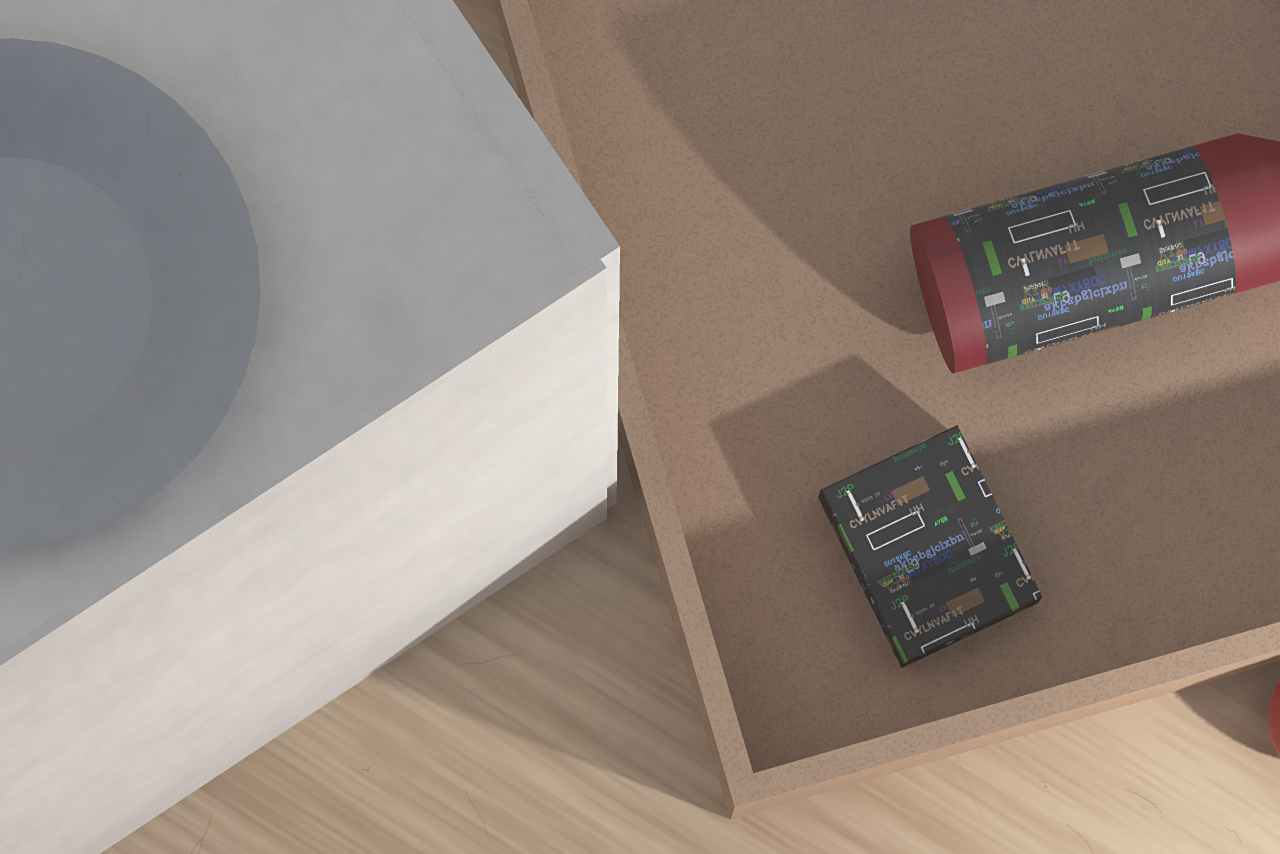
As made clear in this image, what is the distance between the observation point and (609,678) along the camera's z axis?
7.217ft

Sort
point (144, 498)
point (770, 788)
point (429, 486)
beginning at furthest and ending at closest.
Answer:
point (770, 788)
point (429, 486)
point (144, 498)

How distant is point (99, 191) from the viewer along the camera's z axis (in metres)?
1.605

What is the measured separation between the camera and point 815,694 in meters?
2.196

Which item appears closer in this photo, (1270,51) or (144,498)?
(144,498)

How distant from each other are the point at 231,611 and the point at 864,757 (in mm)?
427

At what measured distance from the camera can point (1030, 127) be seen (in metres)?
2.237

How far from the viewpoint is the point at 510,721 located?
7.206ft

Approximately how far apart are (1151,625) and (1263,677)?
0.183 ft

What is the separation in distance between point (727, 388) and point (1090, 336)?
0.168 m

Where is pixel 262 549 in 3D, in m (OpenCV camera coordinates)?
(-0.132, 0.043, 1.696)

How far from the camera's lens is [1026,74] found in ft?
7.352

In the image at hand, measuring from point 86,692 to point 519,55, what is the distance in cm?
51.7

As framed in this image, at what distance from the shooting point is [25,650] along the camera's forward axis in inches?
62.50

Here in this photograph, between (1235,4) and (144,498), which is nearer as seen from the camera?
(144,498)

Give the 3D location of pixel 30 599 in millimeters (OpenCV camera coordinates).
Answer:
(-199, 56, 1588)

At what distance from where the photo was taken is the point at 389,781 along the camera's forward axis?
2192 millimetres
